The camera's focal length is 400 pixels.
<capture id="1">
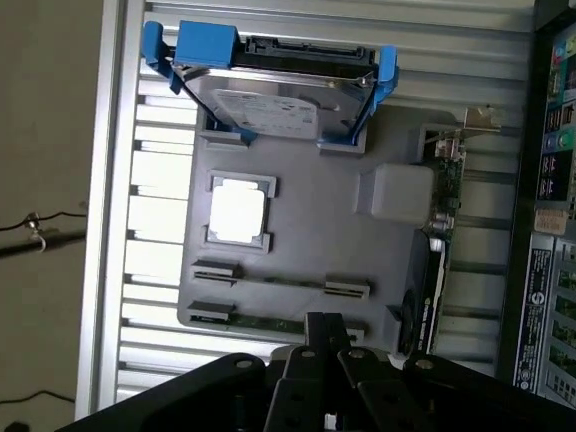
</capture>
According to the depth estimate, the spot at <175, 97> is 345 millimeters from the camera.
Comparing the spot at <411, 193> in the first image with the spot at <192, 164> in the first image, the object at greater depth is the spot at <192, 164> in the first image.
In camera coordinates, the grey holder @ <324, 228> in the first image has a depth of 334 millimeters.
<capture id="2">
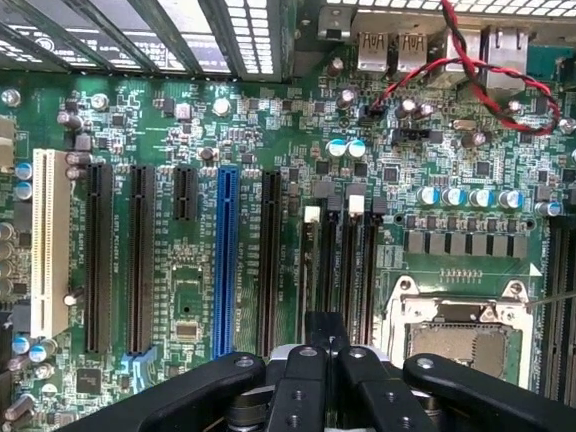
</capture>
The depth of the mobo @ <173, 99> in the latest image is 188 millimeters.
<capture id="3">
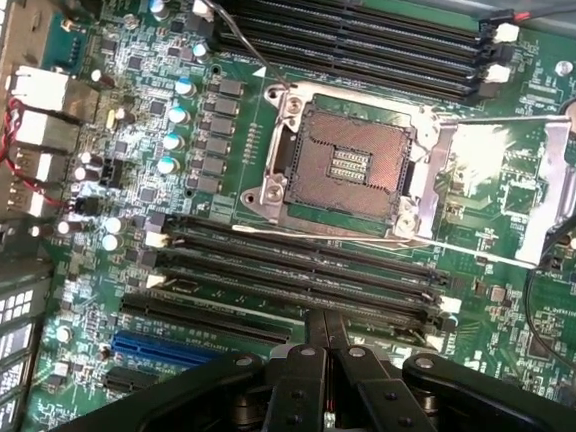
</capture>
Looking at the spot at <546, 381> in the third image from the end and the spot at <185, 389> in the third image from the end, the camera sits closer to the spot at <185, 389> in the third image from the end.
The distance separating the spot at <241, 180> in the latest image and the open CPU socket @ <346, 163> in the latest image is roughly 56 millimeters.
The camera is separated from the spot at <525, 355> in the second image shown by 196 millimeters.
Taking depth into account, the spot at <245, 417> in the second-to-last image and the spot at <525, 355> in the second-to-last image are 164 millimeters apart.
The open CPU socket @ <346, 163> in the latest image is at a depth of 205 millimeters.
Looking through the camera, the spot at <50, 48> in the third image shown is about 197 millimeters away.
